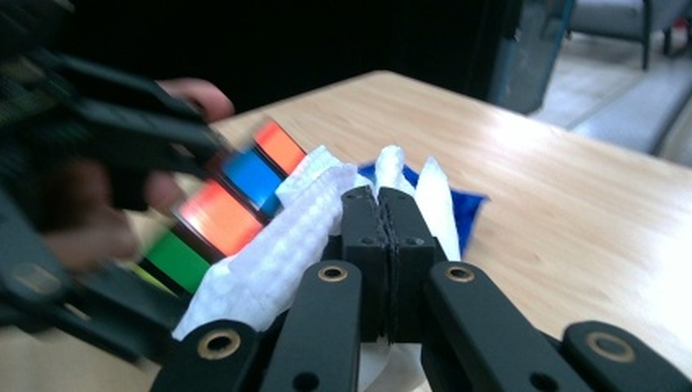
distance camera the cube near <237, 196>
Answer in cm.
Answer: 9.2 cm
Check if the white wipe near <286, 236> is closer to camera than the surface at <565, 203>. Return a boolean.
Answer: true
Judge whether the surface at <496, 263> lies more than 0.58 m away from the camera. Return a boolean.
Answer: false
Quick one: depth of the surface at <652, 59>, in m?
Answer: 2.733 m
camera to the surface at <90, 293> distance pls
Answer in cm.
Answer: 8.2 cm
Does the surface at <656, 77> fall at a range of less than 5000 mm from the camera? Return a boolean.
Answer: true
